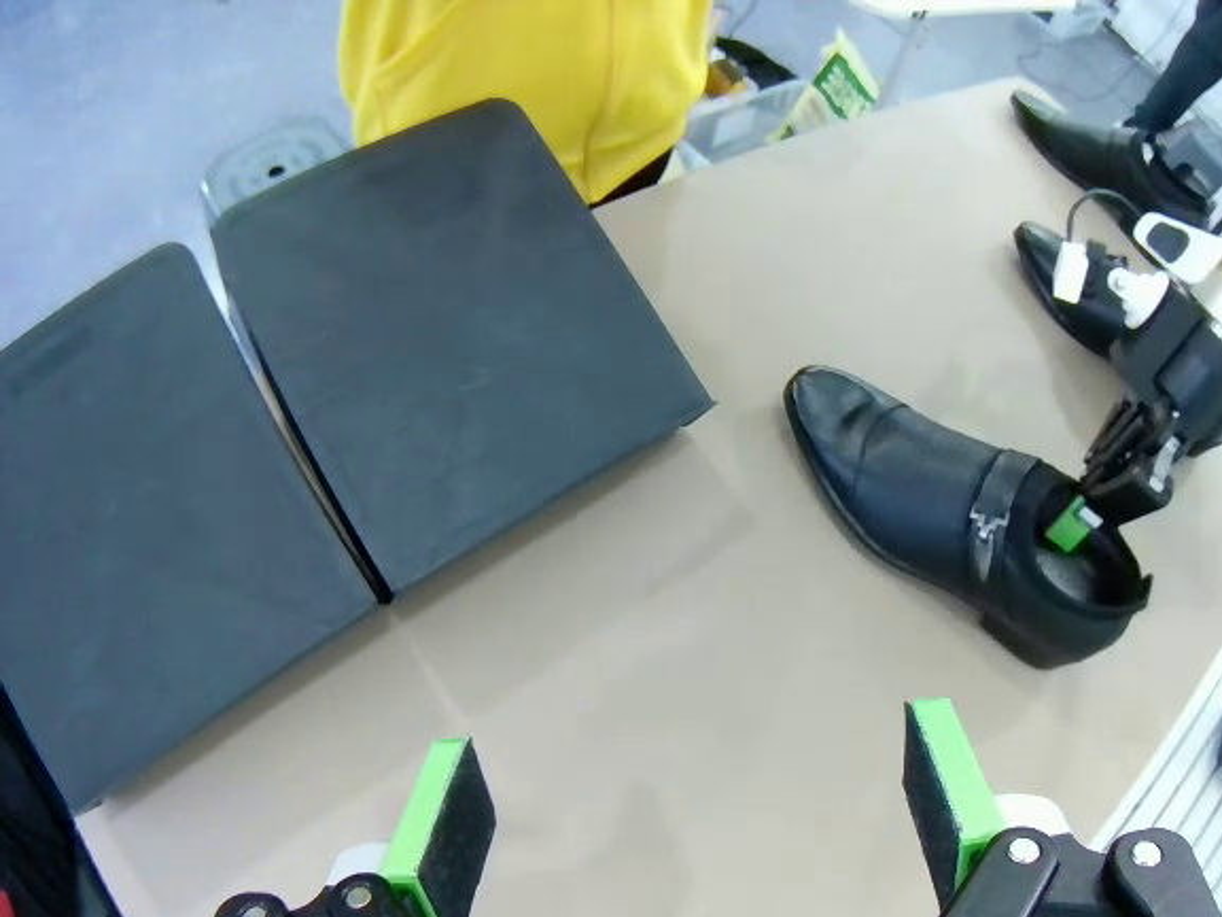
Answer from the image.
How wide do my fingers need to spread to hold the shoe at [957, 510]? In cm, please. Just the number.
9.9
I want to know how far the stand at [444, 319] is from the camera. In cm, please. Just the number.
40.4
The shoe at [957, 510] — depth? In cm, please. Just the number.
44.9
